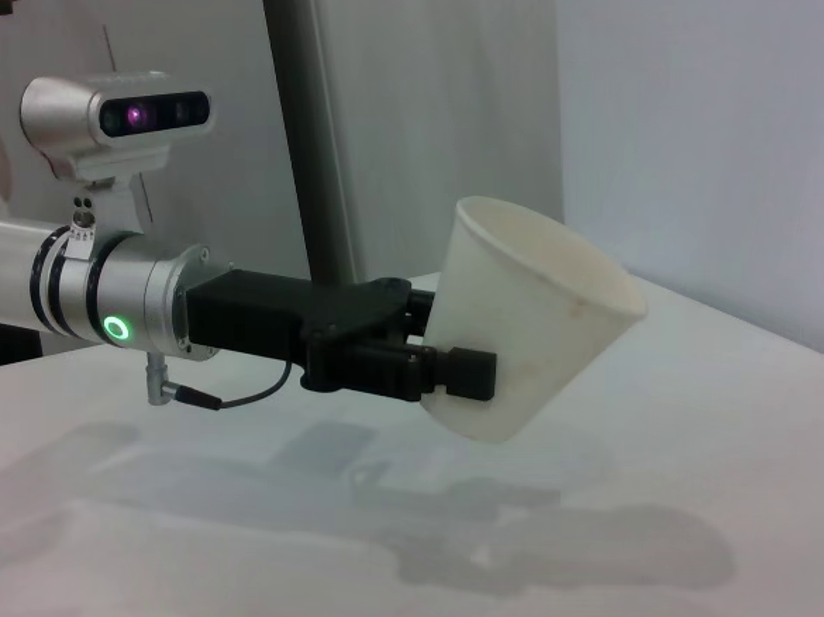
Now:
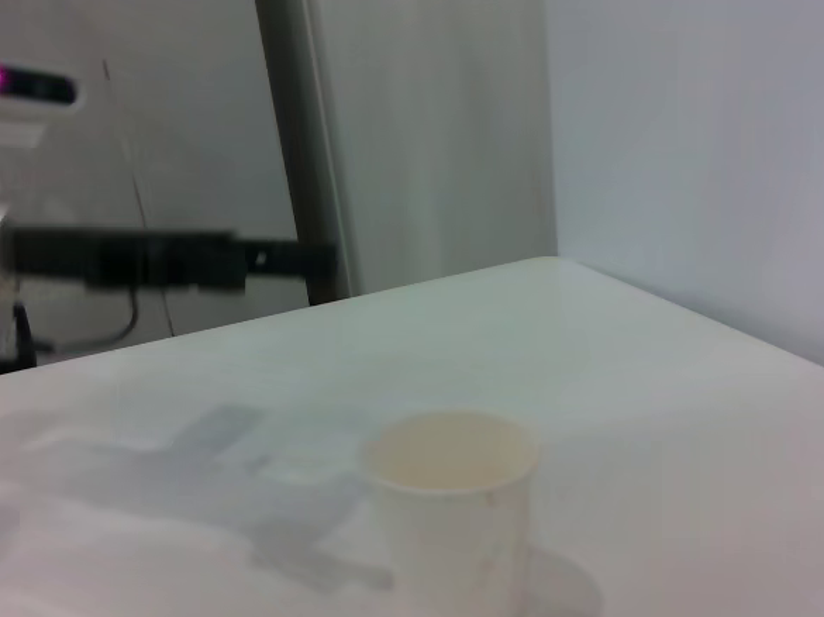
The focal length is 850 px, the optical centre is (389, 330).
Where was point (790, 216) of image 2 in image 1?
[799, 207]
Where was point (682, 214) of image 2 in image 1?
[690, 206]
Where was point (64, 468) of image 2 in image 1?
[70, 456]
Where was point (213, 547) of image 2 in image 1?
[219, 535]
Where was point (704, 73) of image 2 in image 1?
[714, 64]
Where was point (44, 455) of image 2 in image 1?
[51, 444]
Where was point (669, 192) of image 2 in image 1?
[677, 184]
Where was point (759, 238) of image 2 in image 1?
[768, 230]
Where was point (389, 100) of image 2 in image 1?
[395, 93]
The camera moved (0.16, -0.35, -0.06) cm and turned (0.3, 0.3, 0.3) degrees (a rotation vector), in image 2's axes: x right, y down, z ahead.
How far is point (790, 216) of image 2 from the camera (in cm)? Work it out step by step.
In image 1: (799, 207)
Lens distortion: small
Corrected for the turn = (799, 207) rotated by (-0.3, -0.3, -0.3) degrees = (793, 210)
Disparity in y = 210 - 216 = -6 px, too small to triangulate
Depth by eye: about 57.2 cm
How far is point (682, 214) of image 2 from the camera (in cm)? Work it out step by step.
In image 1: (690, 206)
Lens distortion: small
Corrected for the turn = (690, 206) rotated by (-0.3, -0.3, -0.3) degrees = (684, 209)
Disparity in y = 209 - 214 = -5 px, too small to triangulate
Depth by eye: about 66.8 cm
